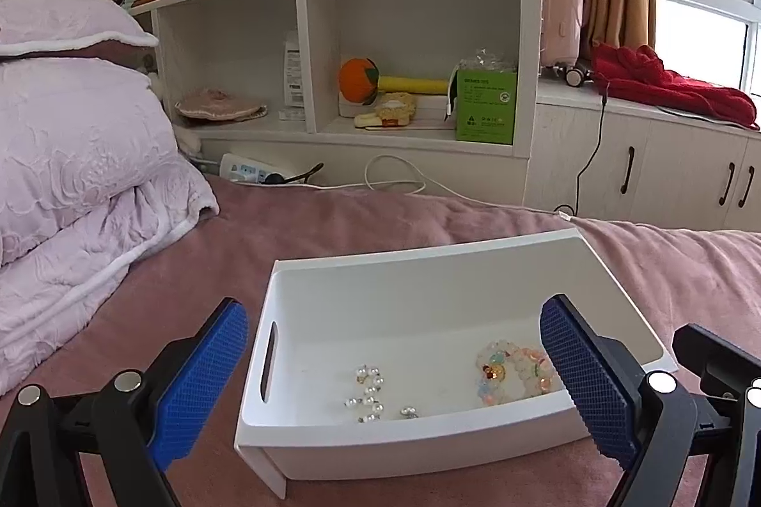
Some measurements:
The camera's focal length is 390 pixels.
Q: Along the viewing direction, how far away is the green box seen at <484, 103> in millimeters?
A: about 600 millimetres
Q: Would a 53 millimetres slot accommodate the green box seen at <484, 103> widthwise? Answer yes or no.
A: no
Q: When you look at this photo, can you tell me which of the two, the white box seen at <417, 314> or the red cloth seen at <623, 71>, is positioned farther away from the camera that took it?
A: the red cloth
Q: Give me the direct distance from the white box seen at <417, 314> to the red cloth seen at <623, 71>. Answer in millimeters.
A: about 972 millimetres
